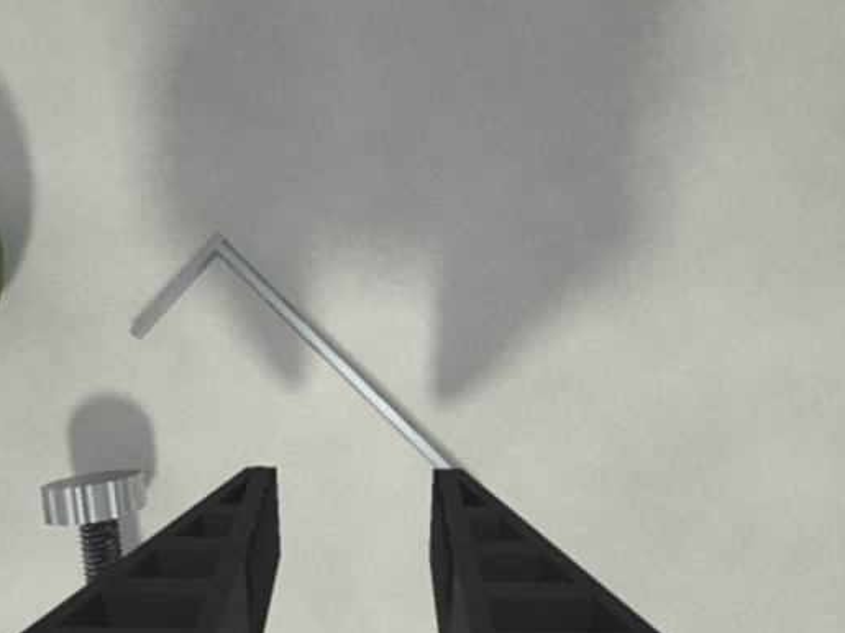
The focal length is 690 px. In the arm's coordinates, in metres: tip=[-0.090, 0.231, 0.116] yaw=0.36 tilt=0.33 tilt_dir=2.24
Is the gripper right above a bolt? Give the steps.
Bolt: pixel (92, 507)
Spot straight below the gripper: (374, 476)
Error right in the image: about -0.051 m
Error up in the image: about -0.004 m
Image right, in the arm's axes = (cos(yaw), sin(yaw)) = (cos(0.36), sin(0.36)) = (0.936, 0.352)
Image up, in the arm's axes = (-sin(yaw), cos(yaw)) = (-0.352, 0.936)
Move = error right * image right + error up * image up = -0.051 * (0.936, 0.352) + (-0.004) * (-0.352, 0.936) = (-0.046, -0.022) m
Target = tip + move = (-0.090, 0.231) + (-0.046, -0.022) = (-0.136, 0.209) m
Length of the move = sqrt((-0.046)^2 + (-0.022)^2) = 0.051 m
Lined up (within 0.02 m)? 0.051 >= 0.02, so no
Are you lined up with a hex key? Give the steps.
Hex key: pixel (299, 327)
Spot straight below the gripper: (374, 476)
Error right in the image: about -0.014 m
Error up in the image: about 0.030 m
Image right, in the arm's axes = (cos(yaw), sin(yaw)) = (cos(0.36), sin(0.36)) = (0.936, 0.352)
Image up, in the arm's axes = (-sin(yaw), cos(yaw)) = (-0.352, 0.936)
Move = error right * image right + error up * image up = -0.014 * (0.936, 0.352) + 0.030 * (-0.352, 0.936) = (-0.024, 0.023) m
Target = tip + move = (-0.090, 0.231) + (-0.024, 0.023) = (-0.114, 0.254) m
Length of the move = sqrt((-0.024)^2 + 0.023^2) = 0.033 m
Lined up (within 0.02 m)? 0.033 >= 0.02, so no
